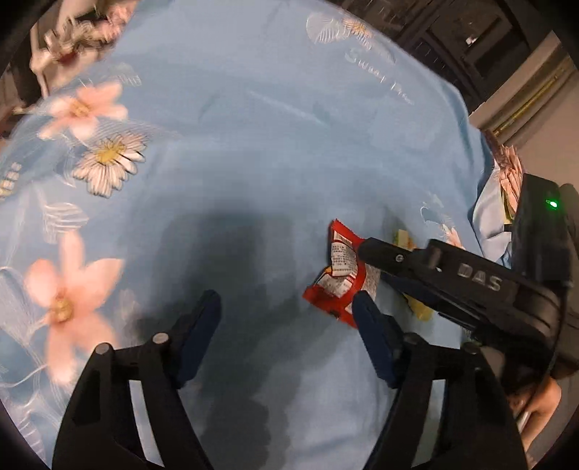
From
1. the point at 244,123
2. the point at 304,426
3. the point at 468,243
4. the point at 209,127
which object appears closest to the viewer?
the point at 304,426

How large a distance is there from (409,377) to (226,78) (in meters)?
0.35

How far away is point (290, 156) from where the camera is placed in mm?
220

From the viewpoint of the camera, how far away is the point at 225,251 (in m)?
0.14

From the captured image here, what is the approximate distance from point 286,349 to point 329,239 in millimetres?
101

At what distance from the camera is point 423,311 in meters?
0.20

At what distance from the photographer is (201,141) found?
0.17m

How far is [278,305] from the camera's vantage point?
0.14 meters

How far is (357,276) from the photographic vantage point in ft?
0.55

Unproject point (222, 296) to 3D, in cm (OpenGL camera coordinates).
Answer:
(-4.2, -3.7, -13.0)

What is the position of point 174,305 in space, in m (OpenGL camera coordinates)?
(-0.068, -0.040, -0.113)

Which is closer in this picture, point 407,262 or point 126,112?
point 407,262

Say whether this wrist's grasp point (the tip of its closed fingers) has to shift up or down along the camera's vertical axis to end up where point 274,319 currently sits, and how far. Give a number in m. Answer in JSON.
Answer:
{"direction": "down", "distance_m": 0.019}

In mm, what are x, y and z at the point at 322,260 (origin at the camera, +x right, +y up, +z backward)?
(26, -19, -179)

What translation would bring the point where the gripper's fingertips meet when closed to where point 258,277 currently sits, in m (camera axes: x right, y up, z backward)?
(-0.021, 0.007, -0.016)

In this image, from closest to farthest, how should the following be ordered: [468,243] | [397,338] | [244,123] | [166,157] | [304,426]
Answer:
[397,338], [304,426], [166,157], [244,123], [468,243]

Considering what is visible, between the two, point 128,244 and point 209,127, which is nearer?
point 128,244

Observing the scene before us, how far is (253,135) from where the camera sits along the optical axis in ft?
0.68

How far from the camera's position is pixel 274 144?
0.710 feet

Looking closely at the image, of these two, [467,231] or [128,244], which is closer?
[128,244]

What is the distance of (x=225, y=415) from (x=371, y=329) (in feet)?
0.32

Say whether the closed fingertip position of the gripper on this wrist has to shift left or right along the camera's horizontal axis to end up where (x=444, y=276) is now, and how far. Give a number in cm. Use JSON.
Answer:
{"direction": "right", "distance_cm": 7.2}

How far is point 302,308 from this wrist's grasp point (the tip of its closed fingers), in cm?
2.8

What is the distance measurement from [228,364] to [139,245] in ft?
0.30

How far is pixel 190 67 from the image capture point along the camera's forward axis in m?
0.23

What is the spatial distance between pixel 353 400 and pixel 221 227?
0.542 feet

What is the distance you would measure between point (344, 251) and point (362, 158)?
0.18 metres
